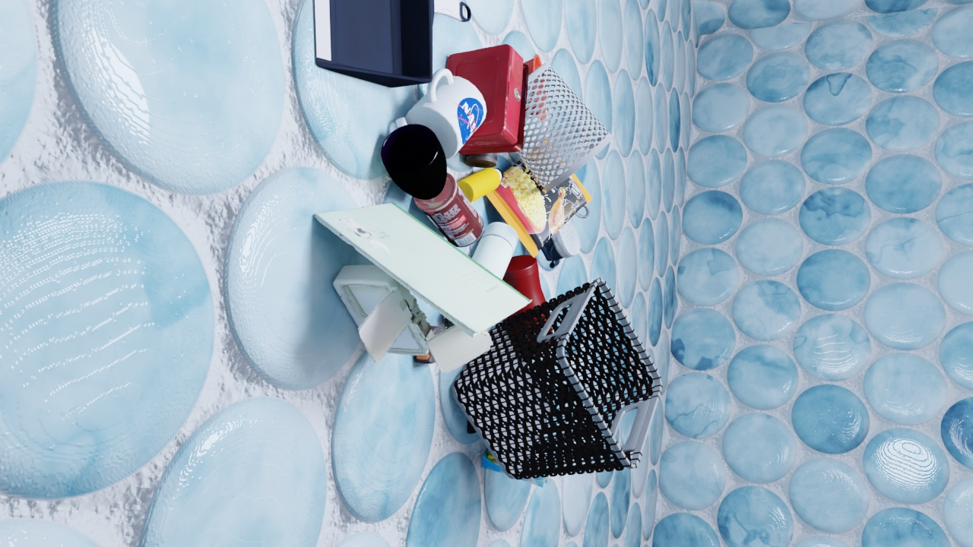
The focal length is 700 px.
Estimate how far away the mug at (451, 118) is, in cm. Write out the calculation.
Edges: (450, 70), (406, 124)
Actual size ≈ 10.3 cm
Apparent size = sqrt((450 - 406)^2 + (124 - 70)^2) = 70 px
Distance = focal length * actual size / apparent size = 700 * 10.3 / 70 = 103.0 cm
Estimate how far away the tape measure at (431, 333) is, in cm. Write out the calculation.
Edges: (433, 326), (422, 364)
Actual size ≈ 6.2 cm
Apparent size = sqrt((433 - 422)^2 + (364 - 326)^2) = 40 px
Distance = focal length * actual size / apparent size = 700 * 6.2 / 40 = 108.5 cm
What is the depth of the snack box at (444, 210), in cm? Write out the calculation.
Edges: (414, 198), (480, 236)
Actual size ≈ 12.1 cm
Apparent size = sqrt((480 - 414)^2 + (236 - 198)^2) = 76 px
Distance = focal length * actual size / apparent size = 700 * 12.1 / 76 = 111.4 cm
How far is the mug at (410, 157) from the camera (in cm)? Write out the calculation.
Edges: (413, 124), (414, 197)
Actual size ≈ 10.6 cm
Apparent size = sqrt((414 - 413)^2 + (197 - 124)^2) = 73 px
Distance = focal length * actual size / apparent size = 700 * 10.6 / 73 = 101.6 cm
